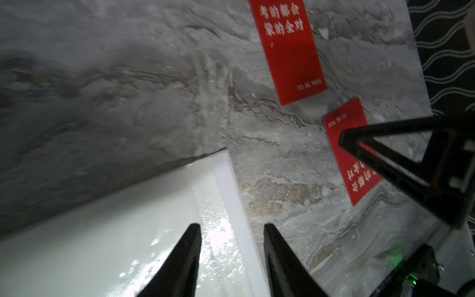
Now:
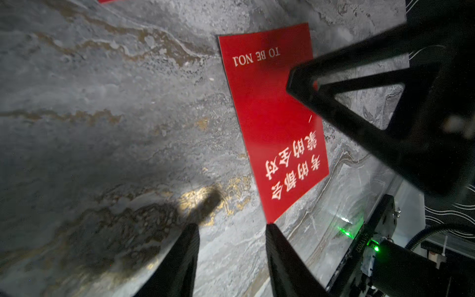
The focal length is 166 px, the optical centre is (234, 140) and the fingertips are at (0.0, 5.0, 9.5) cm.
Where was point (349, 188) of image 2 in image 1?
[387, 222]
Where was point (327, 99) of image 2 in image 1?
[371, 155]
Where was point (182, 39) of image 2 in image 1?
[301, 118]
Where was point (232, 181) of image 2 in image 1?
[312, 187]
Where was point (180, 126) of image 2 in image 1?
[296, 152]
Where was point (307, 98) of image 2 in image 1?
[355, 153]
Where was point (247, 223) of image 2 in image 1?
[318, 213]
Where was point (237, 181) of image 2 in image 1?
[315, 187]
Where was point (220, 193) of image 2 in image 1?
[308, 191]
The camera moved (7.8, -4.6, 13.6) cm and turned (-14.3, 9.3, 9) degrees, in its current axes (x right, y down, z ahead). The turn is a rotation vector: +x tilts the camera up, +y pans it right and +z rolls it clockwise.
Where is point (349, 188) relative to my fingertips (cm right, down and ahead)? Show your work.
Match in image 1: (387, 222)
Lens distortion: small, but non-square pixels can throw off triangulation
Estimated depth ≈ 22.0 cm
Right of the camera ≈ 15.3 cm
Down from the camera ≈ 6.0 cm
From the fingertips = (right, down, depth) − fingertips = (15.3, 6.0, 22.0) − (0.0, 5.0, 9.5) = (15.3, 1.0, 12.5) cm
Is that point where the fingertips would close? no
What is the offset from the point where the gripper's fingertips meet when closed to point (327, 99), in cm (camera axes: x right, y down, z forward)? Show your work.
Match in image 1: (371, 155)
Lens distortion: small
Without the rotation = (371, 155) rotated by (14.3, -9.3, -9) degrees = (331, 96)
Shift in x = 331 − 327 = 4 px, too small to triangulate
Estimated depth ≈ 8.8 cm
Right of the camera ≈ 4.9 cm
Down from the camera ≈ -2.0 cm
From the fingertips = (right, down, depth) − fingertips = (4.9, -2.0, 8.8) − (0.0, 5.0, 9.5) = (4.9, -7.0, -0.7) cm
Is that point where the fingertips would close? no
